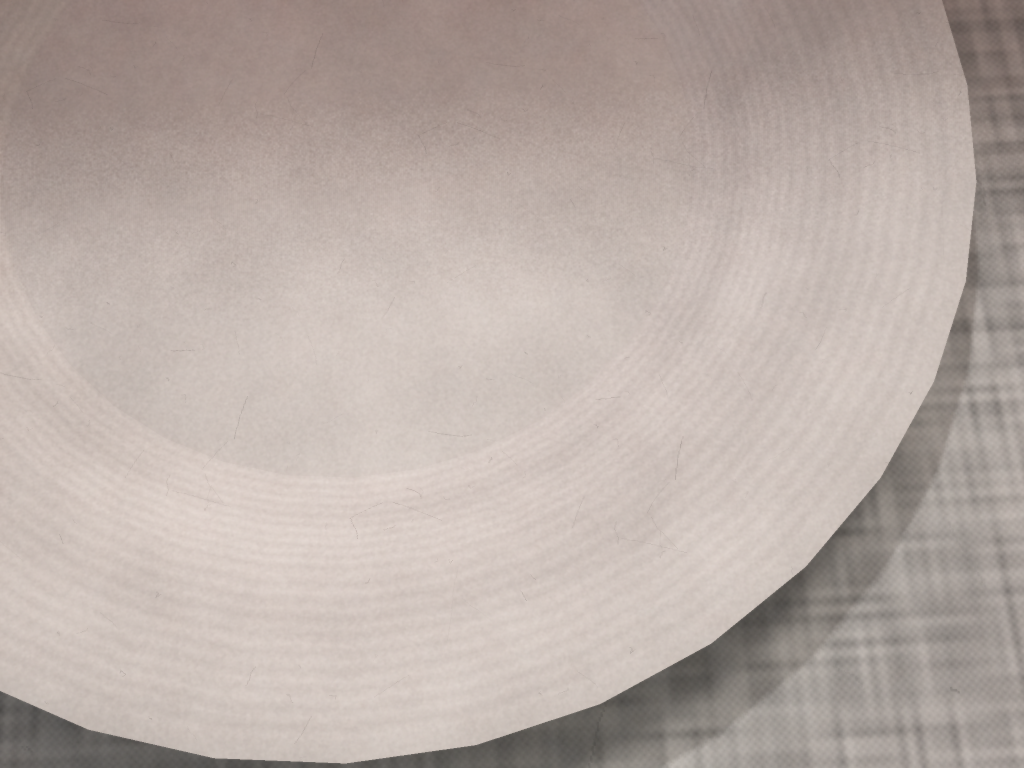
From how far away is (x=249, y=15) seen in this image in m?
0.254

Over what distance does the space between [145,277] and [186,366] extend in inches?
0.74

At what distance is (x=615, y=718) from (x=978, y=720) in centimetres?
5.8

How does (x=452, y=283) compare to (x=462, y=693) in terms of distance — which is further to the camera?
(x=452, y=283)

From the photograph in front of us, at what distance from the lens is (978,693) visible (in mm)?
214

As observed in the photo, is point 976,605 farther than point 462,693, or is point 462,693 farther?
point 976,605

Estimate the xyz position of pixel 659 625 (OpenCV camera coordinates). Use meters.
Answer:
(0.022, 0.037, 0.202)

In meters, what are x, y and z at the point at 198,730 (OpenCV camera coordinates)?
(-0.046, 0.051, 0.195)

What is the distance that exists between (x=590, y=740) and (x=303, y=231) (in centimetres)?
10.1

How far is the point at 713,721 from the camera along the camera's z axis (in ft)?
0.697

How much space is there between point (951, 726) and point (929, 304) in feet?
0.224

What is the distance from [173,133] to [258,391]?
54 millimetres

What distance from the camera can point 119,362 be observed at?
0.229m

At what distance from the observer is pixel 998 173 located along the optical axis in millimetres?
247

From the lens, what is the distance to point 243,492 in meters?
0.219

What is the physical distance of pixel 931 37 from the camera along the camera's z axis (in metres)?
0.238

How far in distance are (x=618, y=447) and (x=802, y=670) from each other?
0.047 m

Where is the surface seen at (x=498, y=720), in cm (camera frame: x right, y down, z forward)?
(-0.2, 4.9, 19.6)

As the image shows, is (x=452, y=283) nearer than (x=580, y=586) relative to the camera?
No

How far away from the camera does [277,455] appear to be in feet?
0.732

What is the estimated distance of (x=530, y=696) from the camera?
19.8 cm
